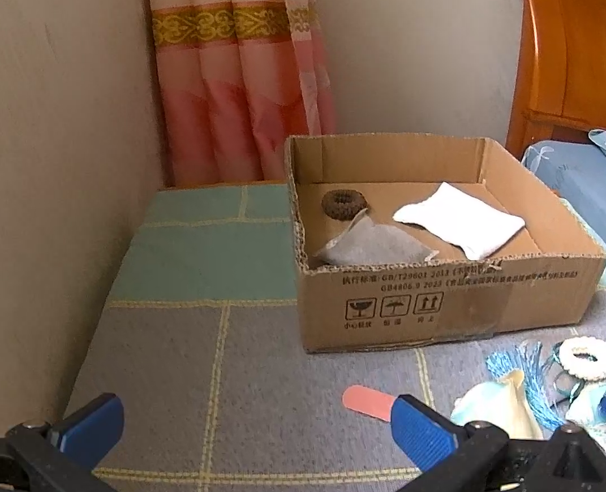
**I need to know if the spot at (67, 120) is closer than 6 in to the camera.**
no

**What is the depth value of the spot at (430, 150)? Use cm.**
approx. 47.9 cm

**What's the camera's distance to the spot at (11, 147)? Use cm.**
approx. 23.4 cm

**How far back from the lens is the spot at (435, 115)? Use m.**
approx. 1.182 m

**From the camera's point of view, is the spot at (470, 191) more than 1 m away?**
no

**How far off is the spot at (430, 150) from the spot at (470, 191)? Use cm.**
approx. 7.0 cm

